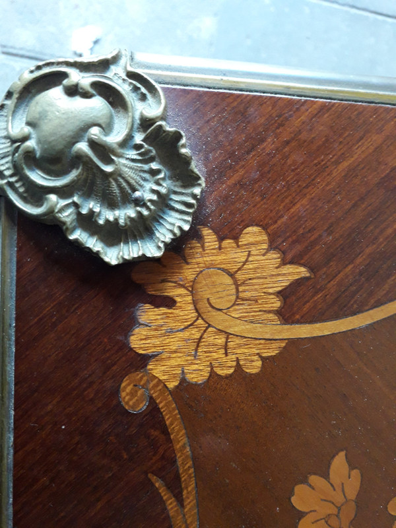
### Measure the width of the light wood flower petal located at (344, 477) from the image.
11 mm

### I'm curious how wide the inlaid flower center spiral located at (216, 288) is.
17 mm

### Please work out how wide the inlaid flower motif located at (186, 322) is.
65 mm

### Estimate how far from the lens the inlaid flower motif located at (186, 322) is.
271 mm

